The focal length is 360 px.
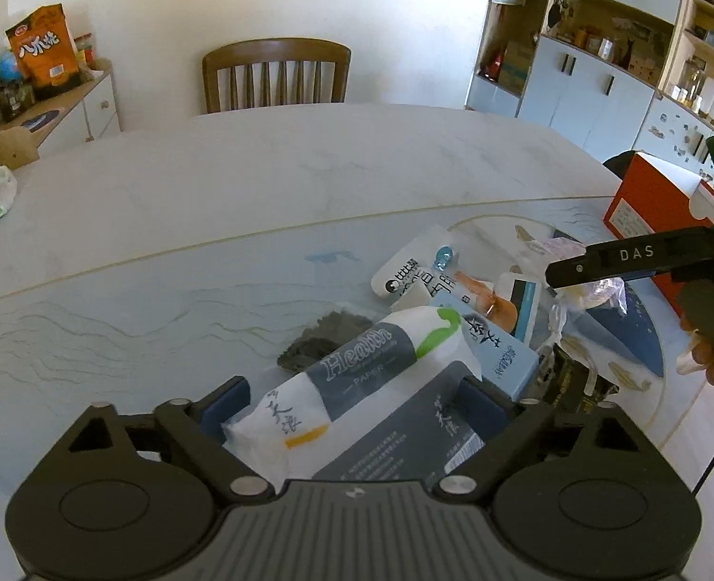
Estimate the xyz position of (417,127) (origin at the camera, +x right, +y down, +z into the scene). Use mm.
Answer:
(88, -238, 480)

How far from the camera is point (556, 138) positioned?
59.1cm

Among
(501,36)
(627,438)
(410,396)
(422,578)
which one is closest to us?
(422,578)

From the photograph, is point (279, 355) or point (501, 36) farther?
point (501, 36)

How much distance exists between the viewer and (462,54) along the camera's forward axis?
110.2 cm

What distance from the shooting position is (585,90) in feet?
5.504

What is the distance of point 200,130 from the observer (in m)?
0.413

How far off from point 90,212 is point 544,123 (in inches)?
105.50

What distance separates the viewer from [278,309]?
0.755ft

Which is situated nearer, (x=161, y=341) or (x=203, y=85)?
(x=161, y=341)

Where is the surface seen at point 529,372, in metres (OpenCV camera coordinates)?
(0.097, 0.046, 0.180)

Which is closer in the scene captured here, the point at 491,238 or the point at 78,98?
the point at 491,238

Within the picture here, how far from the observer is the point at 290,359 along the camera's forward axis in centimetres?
19.4

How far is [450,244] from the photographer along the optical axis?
252 mm

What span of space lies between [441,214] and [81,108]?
0.782 metres

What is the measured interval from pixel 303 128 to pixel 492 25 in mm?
2947

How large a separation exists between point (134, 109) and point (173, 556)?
47.68 inches

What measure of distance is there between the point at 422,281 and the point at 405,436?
0.127 metres

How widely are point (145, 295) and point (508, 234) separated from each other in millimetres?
320

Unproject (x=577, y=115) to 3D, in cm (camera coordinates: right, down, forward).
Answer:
(145.3, -115.8, 181.9)

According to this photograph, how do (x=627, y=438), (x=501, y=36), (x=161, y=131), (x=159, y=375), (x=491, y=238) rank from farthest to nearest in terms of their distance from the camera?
(x=501, y=36)
(x=161, y=131)
(x=491, y=238)
(x=159, y=375)
(x=627, y=438)

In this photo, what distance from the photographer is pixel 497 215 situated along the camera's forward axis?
1.130 ft

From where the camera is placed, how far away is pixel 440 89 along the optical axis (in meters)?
1.198
